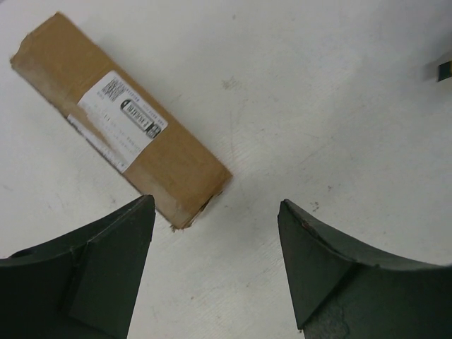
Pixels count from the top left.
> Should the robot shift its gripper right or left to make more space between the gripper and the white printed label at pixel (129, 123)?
right
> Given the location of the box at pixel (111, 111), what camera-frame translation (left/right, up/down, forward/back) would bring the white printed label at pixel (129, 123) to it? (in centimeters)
1.7 left, 1.2 up, 0.2 forward
